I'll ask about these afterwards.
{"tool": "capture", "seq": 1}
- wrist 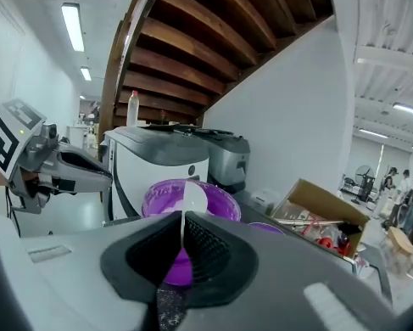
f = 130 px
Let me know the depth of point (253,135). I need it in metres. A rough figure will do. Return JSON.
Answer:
{"estimate_m": 1.36}
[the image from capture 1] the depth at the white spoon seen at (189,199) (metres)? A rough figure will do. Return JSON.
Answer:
{"estimate_m": 0.13}
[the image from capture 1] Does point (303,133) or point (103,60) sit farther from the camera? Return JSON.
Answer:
{"estimate": "point (103,60)"}
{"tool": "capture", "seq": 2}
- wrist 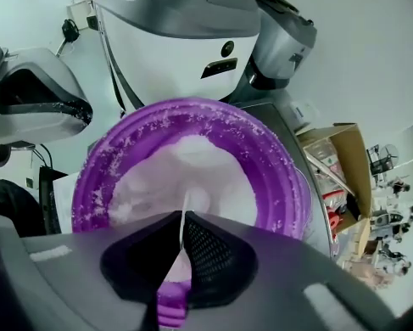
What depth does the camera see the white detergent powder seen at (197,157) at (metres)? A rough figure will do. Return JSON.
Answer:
{"estimate_m": 0.15}
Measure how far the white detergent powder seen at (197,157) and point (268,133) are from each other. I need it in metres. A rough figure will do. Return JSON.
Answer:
{"estimate_m": 0.08}
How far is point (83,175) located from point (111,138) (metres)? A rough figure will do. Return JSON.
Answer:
{"estimate_m": 0.03}
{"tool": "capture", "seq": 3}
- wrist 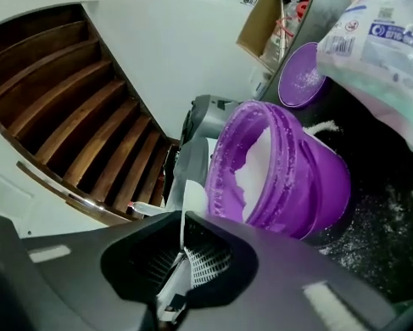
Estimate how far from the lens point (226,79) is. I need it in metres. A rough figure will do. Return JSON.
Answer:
{"estimate_m": 1.11}
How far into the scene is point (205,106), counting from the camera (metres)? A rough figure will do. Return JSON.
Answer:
{"estimate_m": 0.97}
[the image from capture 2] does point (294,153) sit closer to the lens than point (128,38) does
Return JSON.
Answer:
{"estimate": false}
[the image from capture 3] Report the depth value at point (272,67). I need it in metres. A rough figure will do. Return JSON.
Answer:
{"estimate_m": 0.56}
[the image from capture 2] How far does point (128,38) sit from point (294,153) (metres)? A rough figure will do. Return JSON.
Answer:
{"estimate_m": 0.51}
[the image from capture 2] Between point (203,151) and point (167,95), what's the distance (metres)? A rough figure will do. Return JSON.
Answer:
{"estimate_m": 0.29}
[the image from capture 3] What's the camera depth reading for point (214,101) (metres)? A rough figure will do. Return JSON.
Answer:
{"estimate_m": 1.03}
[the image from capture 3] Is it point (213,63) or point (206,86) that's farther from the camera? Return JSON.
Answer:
{"estimate": "point (206,86)"}
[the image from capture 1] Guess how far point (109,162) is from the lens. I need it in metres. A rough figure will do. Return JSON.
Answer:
{"estimate_m": 0.59}
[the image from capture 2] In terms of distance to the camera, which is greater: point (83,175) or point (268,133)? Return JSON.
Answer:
{"estimate": "point (268,133)"}
